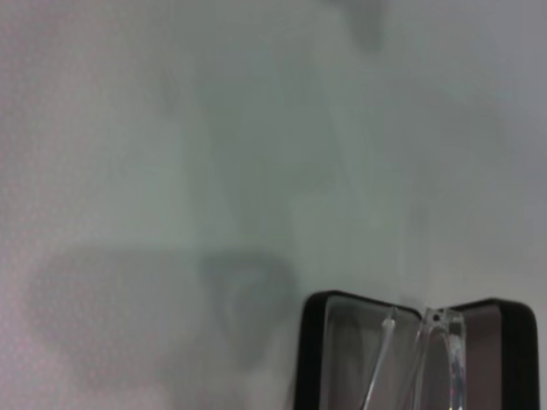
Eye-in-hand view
In the real scene, the spot at [352, 88] and the spot at [252, 50] are separated by 66 mm, point to point.
In the depth comparison of the spot at [252, 50] and the spot at [471, 47], the closer one is the spot at [252, 50].
Along the camera's viewing axis, the spot at [443, 180] is 319 mm out.
